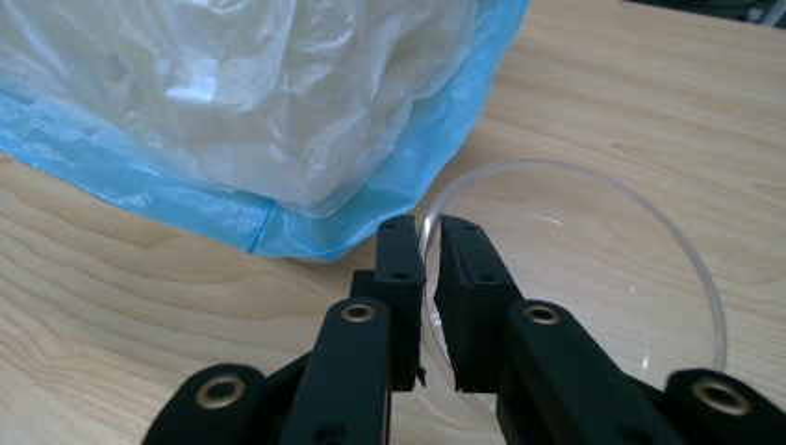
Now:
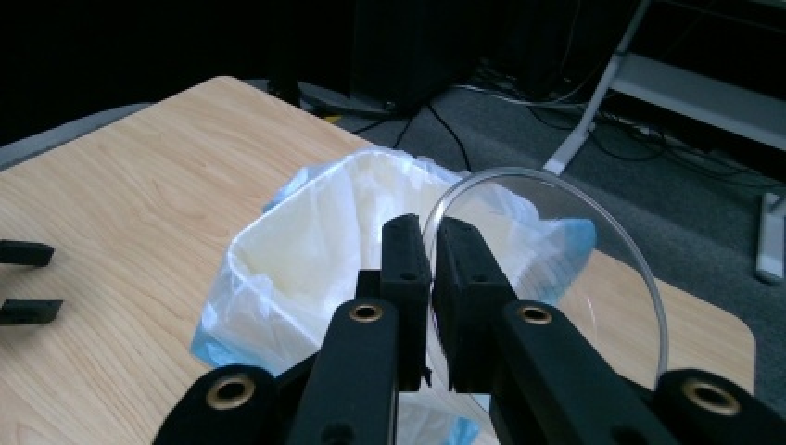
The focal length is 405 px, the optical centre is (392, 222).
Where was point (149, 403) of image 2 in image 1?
out of view
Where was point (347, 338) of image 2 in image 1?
on the gripper
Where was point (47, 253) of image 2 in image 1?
moved
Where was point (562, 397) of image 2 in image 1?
on the gripper
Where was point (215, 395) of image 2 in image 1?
on the gripper
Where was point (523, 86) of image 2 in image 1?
out of view
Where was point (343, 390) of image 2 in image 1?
on the gripper
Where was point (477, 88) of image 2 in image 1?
out of view
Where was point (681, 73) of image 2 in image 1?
out of view
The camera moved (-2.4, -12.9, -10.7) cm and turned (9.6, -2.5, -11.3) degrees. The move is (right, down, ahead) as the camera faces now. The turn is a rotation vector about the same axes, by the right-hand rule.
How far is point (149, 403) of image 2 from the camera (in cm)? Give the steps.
Match in image 1: out of view, so can't triangulate
Depth by eye ≈ 32.0 cm
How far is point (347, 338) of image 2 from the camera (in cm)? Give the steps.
Match in image 1: it moves with the camera, so can't triangulate
Depth by eye ≈ 6.4 cm
